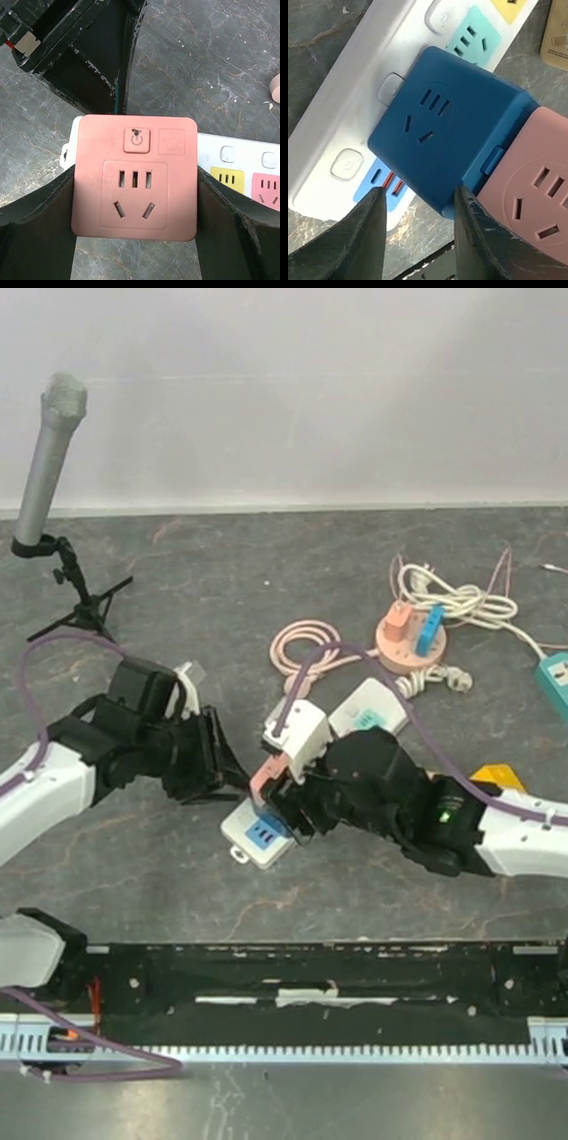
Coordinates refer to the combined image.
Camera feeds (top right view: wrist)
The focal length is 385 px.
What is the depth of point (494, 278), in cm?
6.6
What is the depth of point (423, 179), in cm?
15.8
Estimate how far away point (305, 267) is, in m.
0.074
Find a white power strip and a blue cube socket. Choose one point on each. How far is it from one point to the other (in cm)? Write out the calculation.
White power strip: at (395, 46), depth ≈ 17.4 cm
Blue cube socket: at (444, 121), depth ≈ 16.0 cm
Gap in the image plane ≈ 4.1 cm
Depth gap = 17.4 − 16.0 = 1.4 cm
Straight-line distance = √(gap in the image plane² + depth gap²) = √(4.1² + 1.4²) = 4.3 cm
